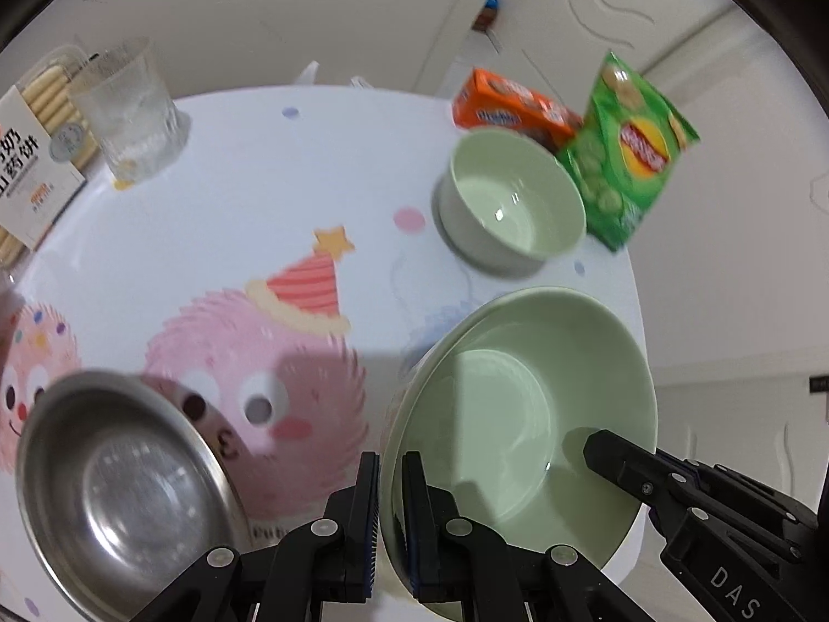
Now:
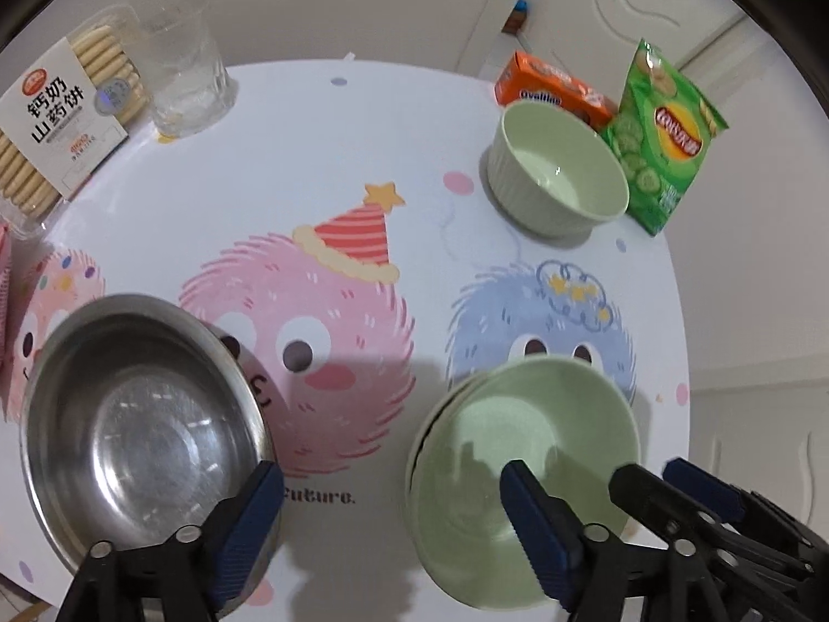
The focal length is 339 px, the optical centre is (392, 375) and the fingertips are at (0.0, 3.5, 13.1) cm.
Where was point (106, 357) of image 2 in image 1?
[85, 420]
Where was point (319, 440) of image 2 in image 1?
[284, 486]
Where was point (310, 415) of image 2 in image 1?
[274, 464]
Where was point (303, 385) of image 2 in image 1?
[266, 436]
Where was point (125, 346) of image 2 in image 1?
[100, 411]
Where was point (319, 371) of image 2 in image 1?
[279, 423]
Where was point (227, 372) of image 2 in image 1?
[190, 438]
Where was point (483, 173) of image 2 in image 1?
[435, 207]
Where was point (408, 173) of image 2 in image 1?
[358, 215]
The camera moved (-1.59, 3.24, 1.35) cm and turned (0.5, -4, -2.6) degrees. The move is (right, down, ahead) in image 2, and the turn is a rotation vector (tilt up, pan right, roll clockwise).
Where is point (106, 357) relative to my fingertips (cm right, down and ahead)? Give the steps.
In image 1: (85, 420)
Lens distortion: too large to triangulate
Depth ≈ 15.0 cm
Right of the camera ≈ -17.2 cm
Down from the camera ≈ -1.1 cm
Offset = (right, down, depth) - fingertips = (-17.2, -1.1, 15.0) - (0.0, 3.5, 13.1) = (-17.2, -4.6, 1.9) cm
Would the fingertips close on that exact spot? no
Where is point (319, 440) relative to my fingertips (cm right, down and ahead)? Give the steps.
In image 1: (284, 486)
Lens distortion: too large to triangulate
Depth ≈ 19.6 cm
Right of the camera ≈ -4.3 cm
Down from the camera ≈ 3.9 cm
Offset = (right, down, depth) - fingertips = (-4.3, 3.9, 19.6) - (0.0, 3.5, 13.1) = (-4.3, 0.4, 6.5) cm
Would the fingertips close on that exact spot? no
